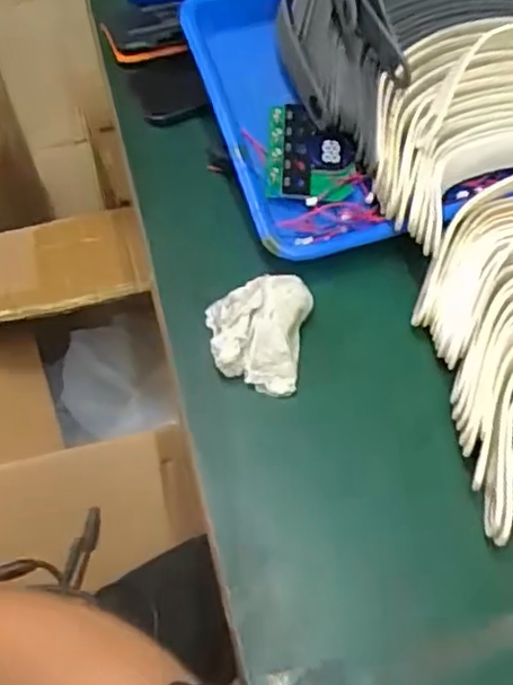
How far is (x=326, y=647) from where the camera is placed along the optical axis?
36.9 centimetres

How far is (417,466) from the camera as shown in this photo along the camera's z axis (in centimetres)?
42.5

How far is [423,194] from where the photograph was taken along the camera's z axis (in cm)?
49.5

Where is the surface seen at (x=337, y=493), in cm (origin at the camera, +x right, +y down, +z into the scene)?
(4.9, 9.1, 42.9)

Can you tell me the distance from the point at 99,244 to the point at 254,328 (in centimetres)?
56.7

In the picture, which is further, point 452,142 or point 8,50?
point 8,50

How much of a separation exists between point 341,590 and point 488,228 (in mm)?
265

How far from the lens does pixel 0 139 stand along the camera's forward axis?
1330mm

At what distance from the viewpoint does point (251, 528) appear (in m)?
0.421

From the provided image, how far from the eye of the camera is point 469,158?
51.5cm

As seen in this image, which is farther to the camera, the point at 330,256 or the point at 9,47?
the point at 9,47

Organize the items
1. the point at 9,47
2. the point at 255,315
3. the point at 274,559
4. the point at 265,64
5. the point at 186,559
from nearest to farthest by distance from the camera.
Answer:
1. the point at 274,559
2. the point at 255,315
3. the point at 265,64
4. the point at 186,559
5. the point at 9,47

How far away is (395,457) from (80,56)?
1227mm

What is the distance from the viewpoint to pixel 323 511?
423mm

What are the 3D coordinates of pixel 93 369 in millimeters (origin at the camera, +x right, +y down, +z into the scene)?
(-246, 41, 1078)

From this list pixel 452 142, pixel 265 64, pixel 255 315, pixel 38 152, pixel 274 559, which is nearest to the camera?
pixel 274 559

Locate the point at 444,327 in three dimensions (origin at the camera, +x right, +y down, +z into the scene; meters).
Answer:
(0.118, -0.009, 0.445)

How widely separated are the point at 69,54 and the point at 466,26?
3.458ft

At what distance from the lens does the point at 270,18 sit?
0.594 meters

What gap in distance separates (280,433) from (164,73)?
0.368 meters

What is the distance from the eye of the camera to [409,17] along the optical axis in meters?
0.578

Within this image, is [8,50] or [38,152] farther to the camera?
[38,152]

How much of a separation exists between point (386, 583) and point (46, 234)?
747mm
